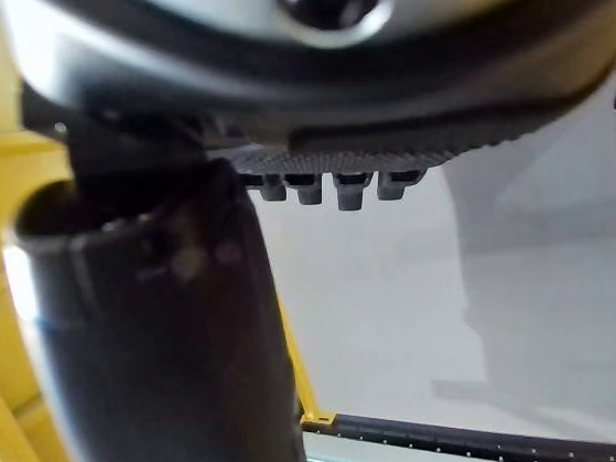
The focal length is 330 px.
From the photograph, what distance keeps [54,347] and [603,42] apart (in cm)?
11.1

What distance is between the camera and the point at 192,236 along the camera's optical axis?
5.7cm

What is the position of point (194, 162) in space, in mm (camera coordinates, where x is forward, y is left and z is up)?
(62, 21, 13)

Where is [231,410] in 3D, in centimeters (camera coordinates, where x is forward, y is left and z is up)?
(6.2, 1.4, -3.3)

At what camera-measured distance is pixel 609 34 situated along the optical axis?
0.062 metres

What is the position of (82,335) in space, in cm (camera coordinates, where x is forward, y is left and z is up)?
(5.1, 3.5, -1.6)

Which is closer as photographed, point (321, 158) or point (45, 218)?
point (45, 218)

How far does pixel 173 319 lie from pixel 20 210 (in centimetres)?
3.3

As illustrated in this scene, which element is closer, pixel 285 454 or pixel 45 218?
pixel 45 218

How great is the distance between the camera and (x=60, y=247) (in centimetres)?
4.8

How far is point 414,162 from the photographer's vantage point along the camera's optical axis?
8.2 cm

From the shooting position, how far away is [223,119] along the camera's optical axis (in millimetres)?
60

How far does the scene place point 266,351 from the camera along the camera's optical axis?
68mm

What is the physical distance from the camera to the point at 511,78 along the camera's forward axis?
0.192ft

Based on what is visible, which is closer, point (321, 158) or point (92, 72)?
point (92, 72)

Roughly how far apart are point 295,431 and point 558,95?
0.091 meters

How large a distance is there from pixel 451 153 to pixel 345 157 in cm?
2.3

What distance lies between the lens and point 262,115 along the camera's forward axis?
6.1 cm

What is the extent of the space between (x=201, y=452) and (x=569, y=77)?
10.0 centimetres

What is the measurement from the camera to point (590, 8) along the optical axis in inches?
2.11
